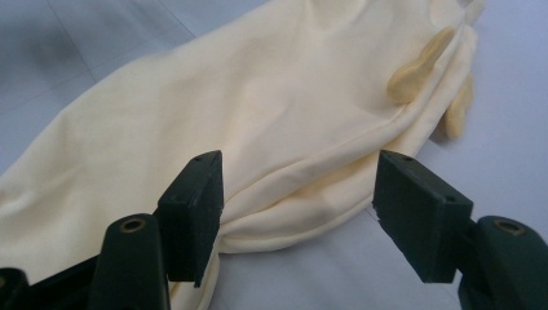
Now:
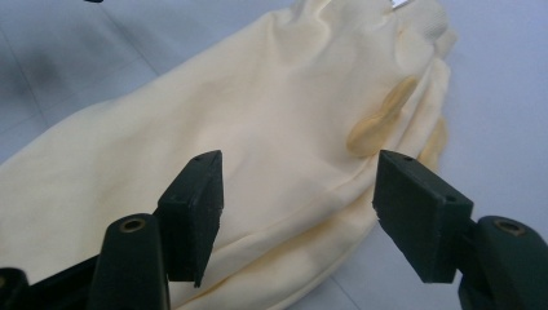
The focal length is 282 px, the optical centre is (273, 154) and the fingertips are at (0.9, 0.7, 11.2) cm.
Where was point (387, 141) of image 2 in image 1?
[420, 92]
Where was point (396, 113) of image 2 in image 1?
[431, 65]
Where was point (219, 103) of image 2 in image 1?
[262, 60]
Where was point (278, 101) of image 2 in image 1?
[316, 60]
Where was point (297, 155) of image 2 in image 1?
[336, 105]
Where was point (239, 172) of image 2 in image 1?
[284, 117]
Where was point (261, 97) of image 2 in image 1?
[300, 57]
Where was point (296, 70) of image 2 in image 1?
[333, 33]
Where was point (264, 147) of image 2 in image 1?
[305, 98]
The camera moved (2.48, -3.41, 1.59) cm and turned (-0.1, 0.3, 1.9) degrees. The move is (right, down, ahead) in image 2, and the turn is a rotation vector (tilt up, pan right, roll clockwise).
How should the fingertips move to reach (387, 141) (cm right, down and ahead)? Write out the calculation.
In image 1: (420, 92)
Lens distortion: small
With the camera's turn undone = (420, 92) rotated by (0.1, -0.3, -1.9) degrees = (416, 87)
Disparity in y = 87 - 141 = -54 px
Pixels from centre = 87 - 154 = -67 px
Depth = (focal length * move down - pixels from centre * move ahead) / disparity = (282 * (-3.41) - (-67) * 1.59) / (-54) = (-961.62 - (-106.53)) / (-54) = -855.09 / (-54) = 15.8 cm
Right of the camera = (x - centre x) * depth / focal length = (387 - 273) * 15.8 / 282 = 6.4 cm
Down from the camera = (y - centre y) * depth / focal length = (141 - 154) * 15.8 / 282 = -0.7 cm
Offset = (right, down, depth) - fingertips = (6.4, -0.7, 15.8) - (0.9, 0.7, 11.2) = (5.5, -1.4, 4.6) cm
Is that point where the fingertips would close? no
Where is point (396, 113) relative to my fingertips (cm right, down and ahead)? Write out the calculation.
In image 1: (431, 65)
Lens distortion: small
With the camera's turn undone = (431, 65) rotated by (0.1, -0.3, -1.9) degrees = (426, 60)
Disparity in y = 60 - 113 = -53 px
Pixels from centre = 60 - 154 = -94 px
Depth = (focal length * move down - pixels from centre * move ahead) / disparity = (282 * (-3.41) - (-94) * 1.59) / (-53) = (-961.62 - (-149.46)) / (-53) = -812.16 / (-53) = 15.3 cm
Right of the camera = (x - centre x) * depth / focal length = (396 - 273) * 15.3 / 282 = 6.7 cm
Down from the camera = (y - centre y) * depth / focal length = (113 - 154) * 15.3 / 282 = -2.2 cm
Offset = (right, down, depth) - fingertips = (6.7, -2.2, 15.3) - (0.9, 0.7, 11.2) = (5.8, -2.9, 4.1) cm
Is that point where the fingertips would close? no
